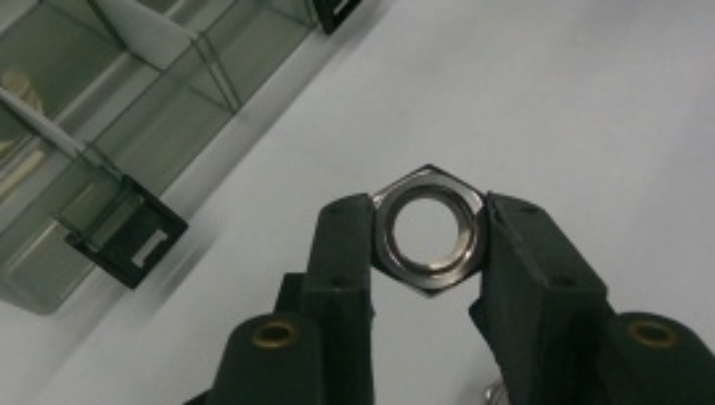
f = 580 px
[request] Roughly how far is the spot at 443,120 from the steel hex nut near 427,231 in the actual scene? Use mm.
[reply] 44 millimeters
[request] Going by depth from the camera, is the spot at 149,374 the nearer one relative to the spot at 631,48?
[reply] yes
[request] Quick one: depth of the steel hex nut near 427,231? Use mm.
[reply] 188 millimeters
